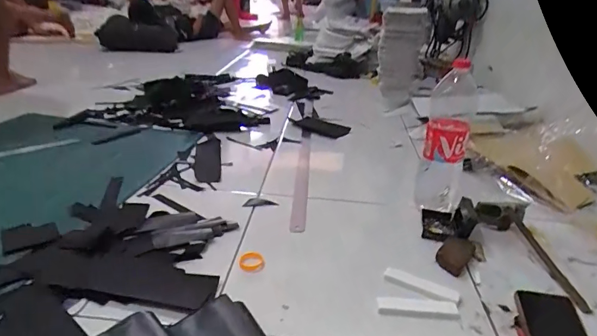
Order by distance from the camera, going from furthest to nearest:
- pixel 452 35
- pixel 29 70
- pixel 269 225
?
pixel 29 70 > pixel 452 35 > pixel 269 225

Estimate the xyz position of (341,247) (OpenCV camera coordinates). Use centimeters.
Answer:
(7.5, 14.0, 73.2)

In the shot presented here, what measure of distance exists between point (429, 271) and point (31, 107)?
1432 mm

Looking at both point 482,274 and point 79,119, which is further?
point 79,119

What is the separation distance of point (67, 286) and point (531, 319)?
0.70 metres

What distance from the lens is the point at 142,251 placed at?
709mm

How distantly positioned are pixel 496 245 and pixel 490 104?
2.705 feet

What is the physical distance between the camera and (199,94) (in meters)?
1.52

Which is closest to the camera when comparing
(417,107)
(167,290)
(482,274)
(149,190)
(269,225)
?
(167,290)

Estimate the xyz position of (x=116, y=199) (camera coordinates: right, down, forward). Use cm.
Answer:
(-37.7, 6.6, 86.5)

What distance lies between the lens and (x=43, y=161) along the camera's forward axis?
1.10m

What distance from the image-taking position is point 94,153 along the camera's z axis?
1.17m

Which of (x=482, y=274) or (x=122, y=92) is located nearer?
(x=482, y=274)

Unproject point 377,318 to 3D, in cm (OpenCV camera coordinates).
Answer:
(11.5, 21.8, 60.6)

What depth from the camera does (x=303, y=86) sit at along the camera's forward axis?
1822 mm

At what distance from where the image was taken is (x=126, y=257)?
0.70m

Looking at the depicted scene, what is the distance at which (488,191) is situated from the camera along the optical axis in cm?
104.9

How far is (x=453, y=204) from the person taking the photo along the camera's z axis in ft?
2.79

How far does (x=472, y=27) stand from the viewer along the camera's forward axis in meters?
2.02

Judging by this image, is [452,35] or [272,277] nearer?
[272,277]

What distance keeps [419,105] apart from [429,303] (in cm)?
96.7

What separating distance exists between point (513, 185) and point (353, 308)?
23.88 inches

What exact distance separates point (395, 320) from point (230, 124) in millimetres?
927
